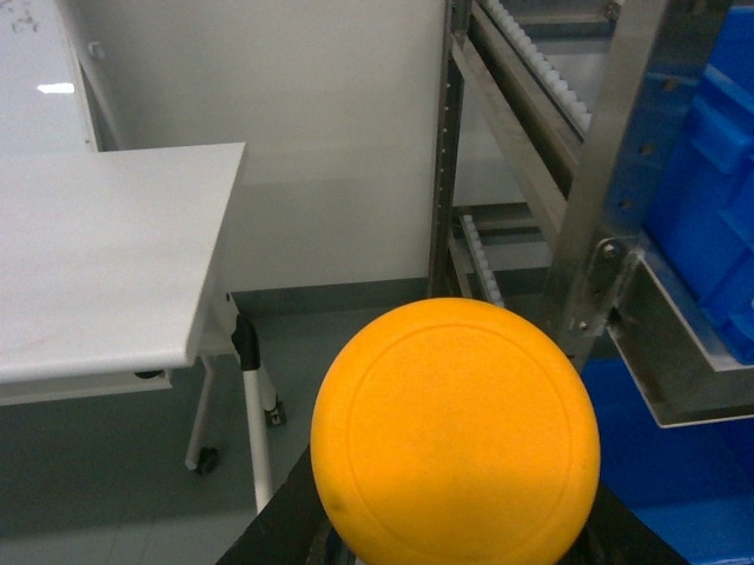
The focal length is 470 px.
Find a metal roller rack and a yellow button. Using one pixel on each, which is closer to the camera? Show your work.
Metal roller rack: at (601, 177), depth ≈ 39.8 cm
Yellow button: at (456, 429), depth ≈ 6.8 cm
Comparison: 6.8 < 39.8
Closer to the camera: yellow button
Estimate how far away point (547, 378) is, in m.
0.070
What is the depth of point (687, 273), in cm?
41.0
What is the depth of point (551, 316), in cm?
51.9
